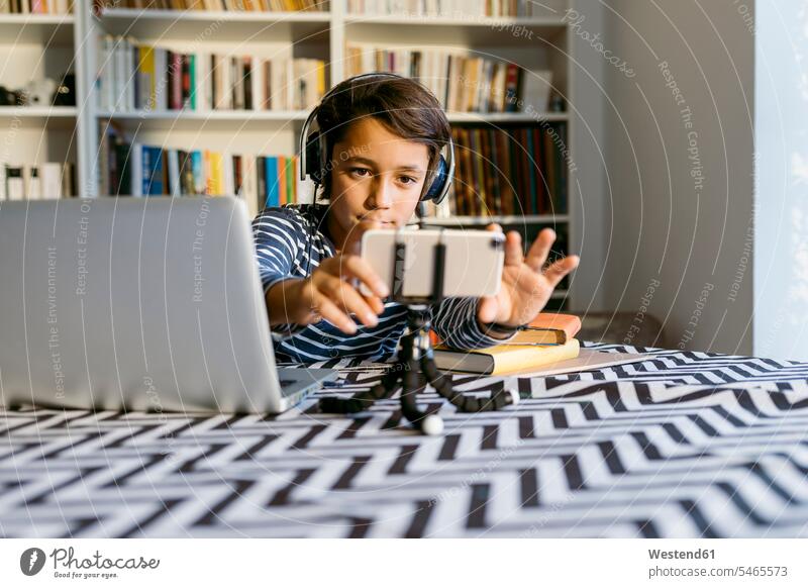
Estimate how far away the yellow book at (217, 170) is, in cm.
231.6
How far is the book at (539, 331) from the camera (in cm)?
95.2
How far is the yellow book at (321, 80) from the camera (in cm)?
226.2
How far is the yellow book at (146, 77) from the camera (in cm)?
224.0
